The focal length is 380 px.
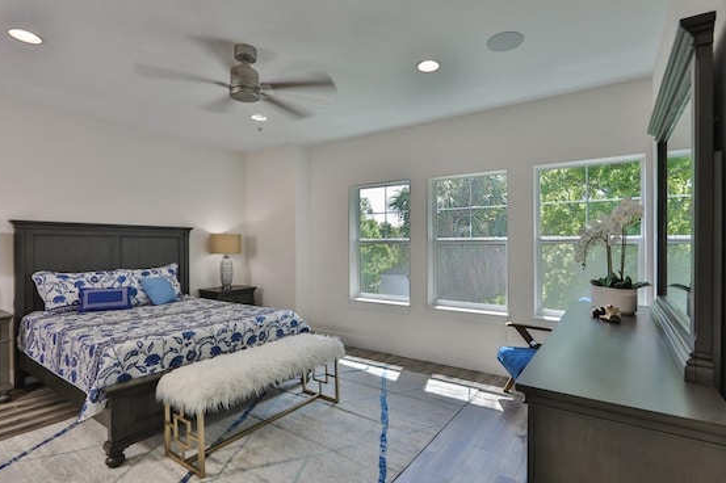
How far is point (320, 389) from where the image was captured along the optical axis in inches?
127

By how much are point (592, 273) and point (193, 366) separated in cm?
334

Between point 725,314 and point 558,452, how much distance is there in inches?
24.5

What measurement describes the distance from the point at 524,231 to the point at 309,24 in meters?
2.60

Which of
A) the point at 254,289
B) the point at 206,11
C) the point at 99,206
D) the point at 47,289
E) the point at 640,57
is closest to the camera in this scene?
the point at 206,11

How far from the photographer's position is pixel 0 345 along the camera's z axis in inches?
128

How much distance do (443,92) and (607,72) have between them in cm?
128

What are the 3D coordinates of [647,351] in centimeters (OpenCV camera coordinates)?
(102, 39, 132)

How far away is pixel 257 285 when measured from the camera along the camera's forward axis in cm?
554

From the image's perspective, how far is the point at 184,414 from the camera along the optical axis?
2314 mm

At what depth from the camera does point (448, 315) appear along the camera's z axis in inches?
159

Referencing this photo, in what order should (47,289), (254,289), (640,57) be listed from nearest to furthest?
(640,57), (47,289), (254,289)

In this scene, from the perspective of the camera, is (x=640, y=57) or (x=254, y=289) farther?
(x=254, y=289)

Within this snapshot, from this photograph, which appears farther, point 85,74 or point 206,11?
point 85,74

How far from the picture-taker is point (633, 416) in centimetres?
86

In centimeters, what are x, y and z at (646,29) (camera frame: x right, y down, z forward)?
(179, -133, 236)

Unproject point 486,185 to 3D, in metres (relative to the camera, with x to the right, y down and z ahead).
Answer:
(1.31, -0.59, 3.96)

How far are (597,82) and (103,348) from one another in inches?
166

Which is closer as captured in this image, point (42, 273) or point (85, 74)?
point (85, 74)

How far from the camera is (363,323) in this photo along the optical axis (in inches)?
187

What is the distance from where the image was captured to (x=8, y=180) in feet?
11.7

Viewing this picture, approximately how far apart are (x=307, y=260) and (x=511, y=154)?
2977mm

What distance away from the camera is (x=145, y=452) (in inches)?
95.3
